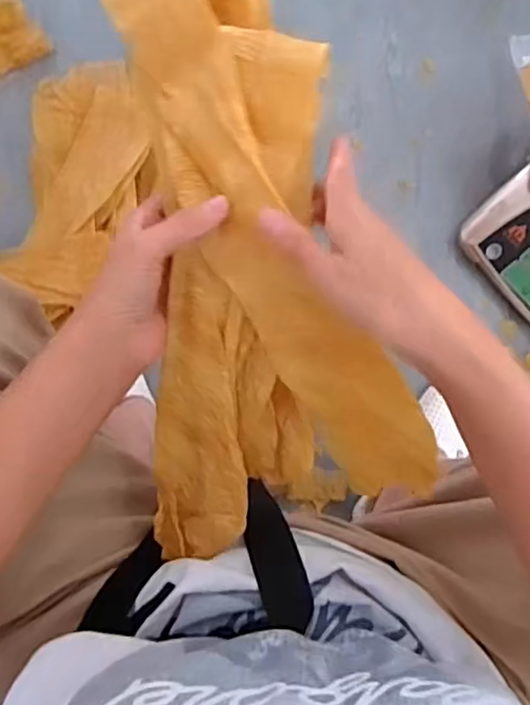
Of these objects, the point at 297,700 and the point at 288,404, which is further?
the point at 288,404

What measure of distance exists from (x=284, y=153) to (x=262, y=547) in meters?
0.251

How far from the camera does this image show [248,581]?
1.313ft

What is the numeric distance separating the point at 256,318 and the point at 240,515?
0.128 meters

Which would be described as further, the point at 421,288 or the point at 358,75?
the point at 358,75

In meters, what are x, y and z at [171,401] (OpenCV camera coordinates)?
(-0.060, 0.031, 0.405)

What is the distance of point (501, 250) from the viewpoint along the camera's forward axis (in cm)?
77.9

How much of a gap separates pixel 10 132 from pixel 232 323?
55.6cm

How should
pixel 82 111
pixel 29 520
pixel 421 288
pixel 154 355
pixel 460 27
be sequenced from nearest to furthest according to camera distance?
pixel 421 288, pixel 29 520, pixel 154 355, pixel 82 111, pixel 460 27

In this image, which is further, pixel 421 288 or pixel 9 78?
pixel 9 78

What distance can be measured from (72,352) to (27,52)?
0.592m

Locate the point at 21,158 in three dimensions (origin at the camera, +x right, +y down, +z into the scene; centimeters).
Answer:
(-30.4, -24.2, 78.3)

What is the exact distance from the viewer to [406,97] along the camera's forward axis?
2.701 ft

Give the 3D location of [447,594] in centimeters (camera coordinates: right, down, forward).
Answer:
(12.3, 16.3, 43.0)

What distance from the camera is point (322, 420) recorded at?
15.92 inches

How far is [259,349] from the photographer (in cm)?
38.9

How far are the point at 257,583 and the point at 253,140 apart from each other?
27.0 centimetres

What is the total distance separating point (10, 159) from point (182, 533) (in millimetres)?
567

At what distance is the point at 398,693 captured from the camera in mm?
278

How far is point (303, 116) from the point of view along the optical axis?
0.370 meters

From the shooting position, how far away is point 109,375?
37.2 cm

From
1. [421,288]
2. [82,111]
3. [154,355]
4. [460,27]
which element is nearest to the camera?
[421,288]

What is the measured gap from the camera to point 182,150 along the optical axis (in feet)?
1.236
